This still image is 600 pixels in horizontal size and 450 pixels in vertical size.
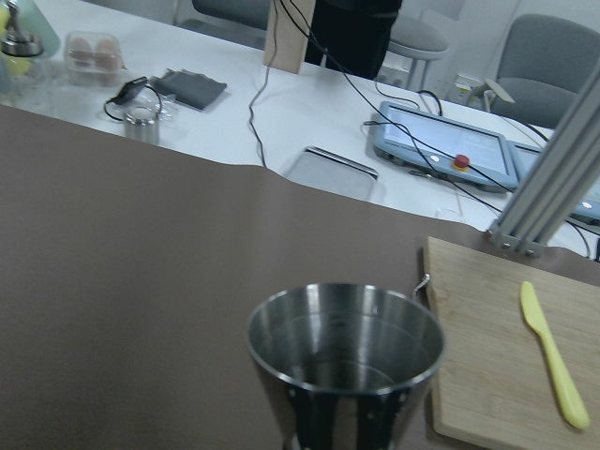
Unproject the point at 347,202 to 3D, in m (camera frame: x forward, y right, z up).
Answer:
(0.578, 0.062, 0.034)

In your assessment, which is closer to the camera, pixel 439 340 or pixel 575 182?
pixel 439 340

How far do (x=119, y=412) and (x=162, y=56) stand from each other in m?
0.876

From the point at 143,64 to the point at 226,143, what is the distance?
32.5 cm

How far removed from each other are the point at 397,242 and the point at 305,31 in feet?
2.293

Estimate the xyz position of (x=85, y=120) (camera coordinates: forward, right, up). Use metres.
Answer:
(0.747, -0.368, 0.184)

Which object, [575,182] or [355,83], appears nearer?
[575,182]

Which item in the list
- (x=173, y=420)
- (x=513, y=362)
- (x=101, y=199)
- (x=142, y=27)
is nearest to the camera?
(x=173, y=420)

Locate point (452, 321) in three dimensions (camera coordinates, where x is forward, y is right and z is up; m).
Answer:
(0.446, 0.155, -0.096)

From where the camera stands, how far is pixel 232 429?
33.4 centimetres

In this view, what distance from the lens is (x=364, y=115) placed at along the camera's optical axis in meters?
1.014

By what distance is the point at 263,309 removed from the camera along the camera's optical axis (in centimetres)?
20.8

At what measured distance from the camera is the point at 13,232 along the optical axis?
420 mm

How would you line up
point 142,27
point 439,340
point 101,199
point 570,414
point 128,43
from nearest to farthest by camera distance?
point 439,340 < point 570,414 < point 101,199 < point 128,43 < point 142,27

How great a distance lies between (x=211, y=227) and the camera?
0.488 metres

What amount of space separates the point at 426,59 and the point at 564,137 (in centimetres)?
132.7

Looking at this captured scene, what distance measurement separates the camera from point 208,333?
39.0cm

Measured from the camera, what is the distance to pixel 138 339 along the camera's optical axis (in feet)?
1.215

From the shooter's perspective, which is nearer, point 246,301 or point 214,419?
point 214,419

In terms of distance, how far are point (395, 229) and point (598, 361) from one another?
257 millimetres

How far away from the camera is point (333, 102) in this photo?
1.030 meters

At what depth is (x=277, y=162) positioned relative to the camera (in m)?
0.798

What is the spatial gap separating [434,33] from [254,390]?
1.779 metres
